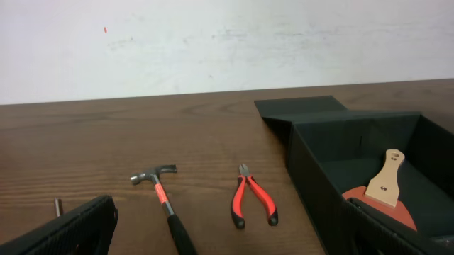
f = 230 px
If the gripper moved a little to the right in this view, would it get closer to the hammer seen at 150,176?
no
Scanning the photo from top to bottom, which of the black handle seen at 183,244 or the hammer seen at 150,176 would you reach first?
the hammer
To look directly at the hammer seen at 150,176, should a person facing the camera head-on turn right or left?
right
